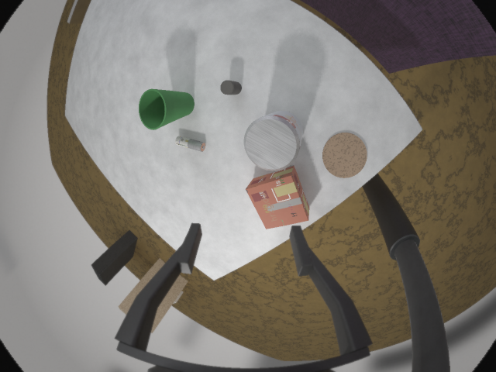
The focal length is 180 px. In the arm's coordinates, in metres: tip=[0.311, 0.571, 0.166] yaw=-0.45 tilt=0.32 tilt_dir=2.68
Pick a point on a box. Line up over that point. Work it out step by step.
Box: pixel (279, 198)
Where the gripper would land: (285, 151)
Offset right in the picture ≈ 0.004 m
Offset up in the picture ≈ -0.075 m
Picture right, in the arm's axes = (cos(yaw), sin(yaw)) = (cos(-0.45), sin(-0.45)) = (0.900, -0.435)
Picture up, in the arm's axes = (-sin(yaw), cos(yaw)) = (0.435, 0.900)
Move = offset right × picture right + offset up × picture up = 0.004 × (0.900, -0.435) + (-0.075) × (0.435, 0.900) = (-0.029, -0.069) m
New position = tip + move = (0.311, 0.571) + (-0.029, -0.069) = (0.282, 0.502) m
Distance to move = √((-0.029)² + (-0.069)²) = 0.075 m
Lined up before the move (within 0.02 m)? 0.075 ≥ 0.02, so no
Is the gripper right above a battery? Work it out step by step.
Battery: pixel (190, 143)
Where the gripper would land: (285, 151)
Offset right in the picture ≈ -0.199 m
Offset up in the picture ≈ 0.000 m
Picture right, in the arm's axes = (cos(yaw), sin(yaw)) = (cos(-0.45), sin(-0.45)) = (0.900, -0.435)
Picture up, in the arm's axes = (-sin(yaw), cos(yaw)) = (0.435, 0.900)
Move = offset right × picture right + offset up × picture up = -0.199 × (0.900, -0.435) + 0.000 × (0.435, 0.900) = (-0.179, 0.087) m
New position = tip + move = (0.311, 0.571) + (-0.179, 0.087) = (0.132, 0.658) m
Distance to move = √((-0.179)² + 0.087²) = 0.199 m
Lined up (within 0.02 m)? 0.199 ≥ 0.02, so no
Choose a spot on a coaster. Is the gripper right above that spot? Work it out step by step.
Coaster: pixel (344, 155)
Where the gripper would land: (285, 151)
Offset right in the picture ≈ 0.110 m
Offset up in the picture ≈ 0.012 m (measured parallel to the ground, though from here the point appears below the landing spot)
Picture right, in the arm's axes = (cos(yaw), sin(yaw)) = (cos(-0.45), sin(-0.45)) = (0.900, -0.435)
Picture up, in the arm's axes = (-sin(yaw), cos(yaw)) = (0.435, 0.900)
Move = offset right × picture right + offset up × picture up = 0.110 × (0.900, -0.435) + 0.012 × (0.435, 0.900) = (0.104, -0.037) m
New position = tip + move = (0.311, 0.571) + (0.104, -0.037) = (0.415, 0.534) m
Distance to move = √(0.104² + (-0.037)²) = 0.110 m
Lined up (within 0.02 m)? 0.110 ≥ 0.02, so no
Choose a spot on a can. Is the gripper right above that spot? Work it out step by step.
Can: pixel (273, 140)
Where the gripper would land: (285, 151)
Offset right in the picture ≈ -0.005 m
Offset up in the picture ≈ 0.044 m
Picture right, in the arm's axes = (cos(yaw), sin(yaw)) = (cos(-0.45), sin(-0.45)) = (0.900, -0.435)
Picture up, in the arm's axes = (-sin(yaw), cos(yaw)) = (0.435, 0.900)
Move = offset right × picture right + offset up × picture up = -0.005 × (0.900, -0.435) + 0.044 × (0.435, 0.900) = (0.015, 0.042) m
New position = tip + move = (0.311, 0.571) + (0.015, 0.042) = (0.326, 0.613) m
Distance to move = √(0.015² + 0.042²) = 0.045 m
Lined up (within 0.02 m)? 0.045 ≥ 0.02, so no
